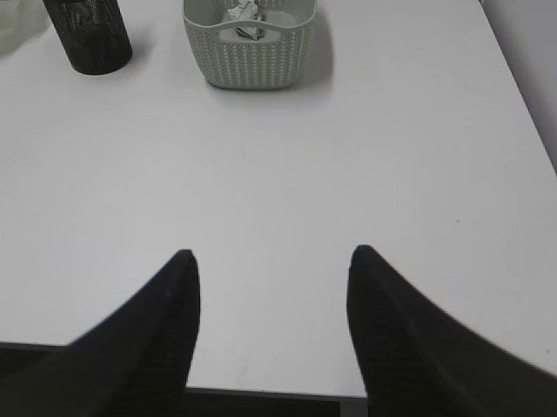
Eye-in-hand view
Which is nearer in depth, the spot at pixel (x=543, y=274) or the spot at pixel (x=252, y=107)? the spot at pixel (x=543, y=274)
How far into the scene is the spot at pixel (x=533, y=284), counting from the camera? 36.2cm
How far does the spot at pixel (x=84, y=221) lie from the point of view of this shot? 39.9cm
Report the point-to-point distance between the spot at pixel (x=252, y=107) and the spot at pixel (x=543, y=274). 33.2cm
